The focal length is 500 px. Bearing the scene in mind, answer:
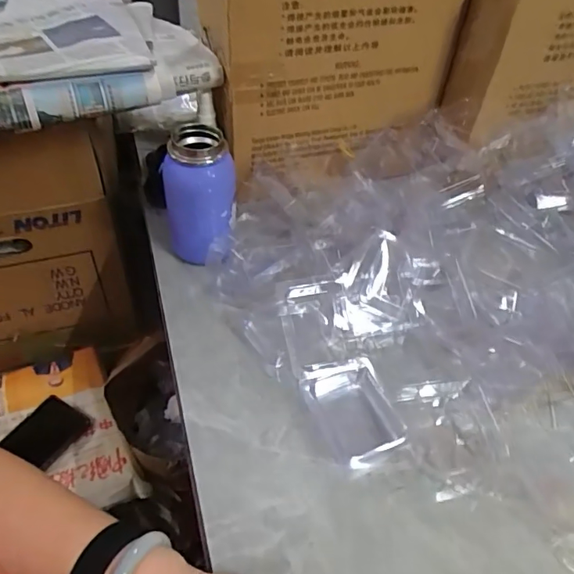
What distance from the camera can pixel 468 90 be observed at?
0.60 metres

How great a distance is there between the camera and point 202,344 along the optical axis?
0.49 metres

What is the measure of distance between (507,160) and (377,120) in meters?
0.17

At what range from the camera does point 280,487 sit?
402mm

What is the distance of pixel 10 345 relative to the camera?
0.80m

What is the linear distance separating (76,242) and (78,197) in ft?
0.25

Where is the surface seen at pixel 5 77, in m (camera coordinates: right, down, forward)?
(-0.269, -0.200, 0.474)

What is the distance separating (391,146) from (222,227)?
28.2 centimetres

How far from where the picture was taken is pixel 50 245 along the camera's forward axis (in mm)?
692

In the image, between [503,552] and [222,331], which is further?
[222,331]

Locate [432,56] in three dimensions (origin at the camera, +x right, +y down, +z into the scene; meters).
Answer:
(0.173, -0.275, 0.594)

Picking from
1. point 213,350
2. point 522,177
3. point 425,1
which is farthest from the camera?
point 522,177

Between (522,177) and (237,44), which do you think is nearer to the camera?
(237,44)

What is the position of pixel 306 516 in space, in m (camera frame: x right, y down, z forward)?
(0.016, 0.179, 0.387)

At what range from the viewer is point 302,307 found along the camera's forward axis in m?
0.51

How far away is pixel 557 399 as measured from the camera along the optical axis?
48.1 centimetres

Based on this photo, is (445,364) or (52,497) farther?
(445,364)

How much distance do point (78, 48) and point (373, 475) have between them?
523mm

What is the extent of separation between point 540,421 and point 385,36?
1.439 ft

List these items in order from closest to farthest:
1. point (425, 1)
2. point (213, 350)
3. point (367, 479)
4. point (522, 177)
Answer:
point (367, 479), point (213, 350), point (425, 1), point (522, 177)

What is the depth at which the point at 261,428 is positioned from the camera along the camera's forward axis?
0.43 m

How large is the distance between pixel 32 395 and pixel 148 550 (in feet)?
1.62

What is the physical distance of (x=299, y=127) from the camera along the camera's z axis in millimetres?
613
